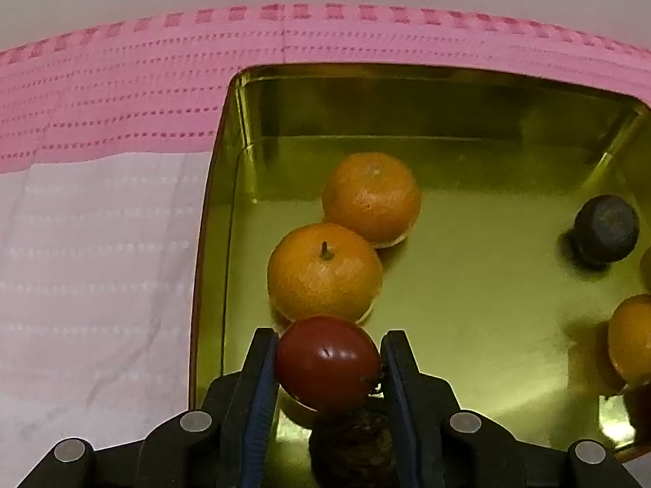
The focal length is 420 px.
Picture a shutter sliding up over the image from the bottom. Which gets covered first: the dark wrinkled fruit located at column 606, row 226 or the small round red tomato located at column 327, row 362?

the small round red tomato

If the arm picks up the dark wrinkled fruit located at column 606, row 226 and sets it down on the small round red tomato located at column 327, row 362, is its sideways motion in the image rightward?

no

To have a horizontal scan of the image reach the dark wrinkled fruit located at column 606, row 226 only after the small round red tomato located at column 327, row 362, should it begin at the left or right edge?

left

